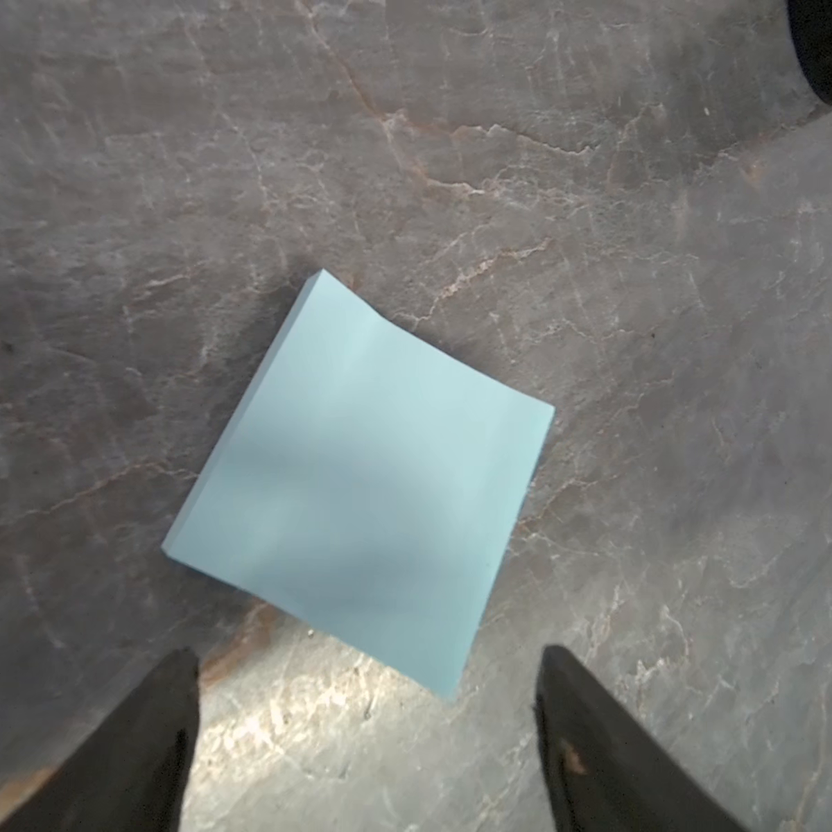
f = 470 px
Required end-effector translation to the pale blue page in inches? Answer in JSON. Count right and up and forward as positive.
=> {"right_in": 0.0, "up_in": 0.4, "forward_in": 1.6}
